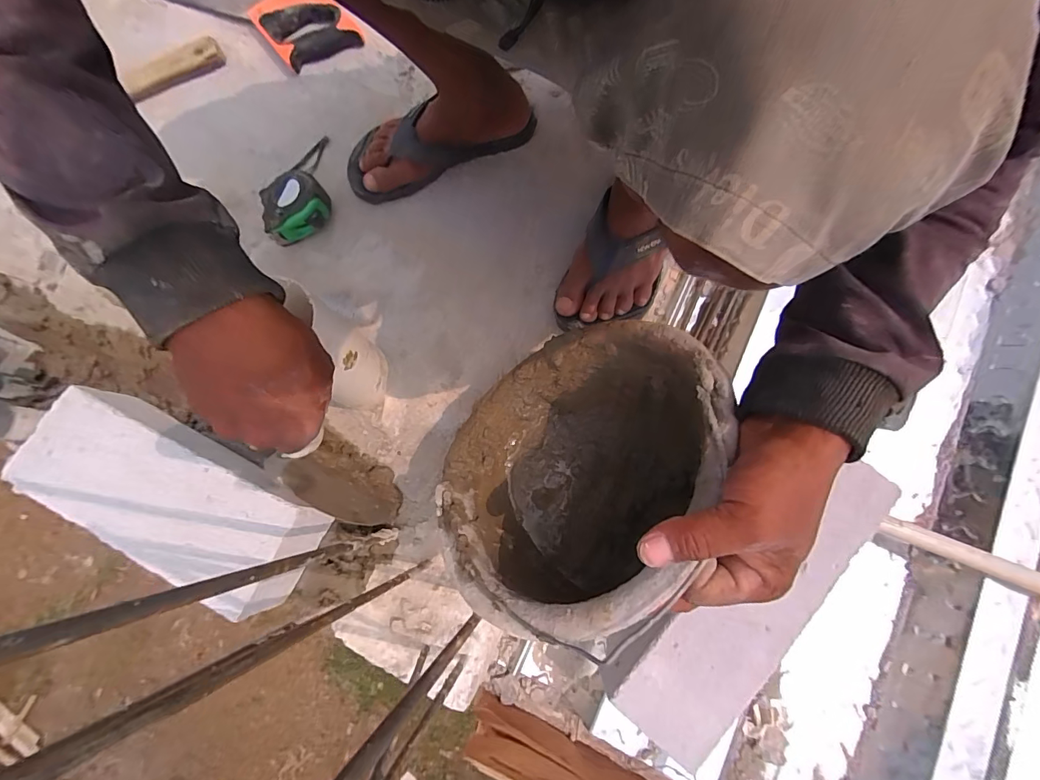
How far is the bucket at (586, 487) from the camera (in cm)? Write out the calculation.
Endpoints: (594, 324), (594, 654)
Actual size ~ 28.4 cm
Apparent size = 654 - 324 = 330 px
Focal length ~ 440 px
Depth = focal length * actual size / apparent size = 440 * 28.4 / 330 = 37.9 cm
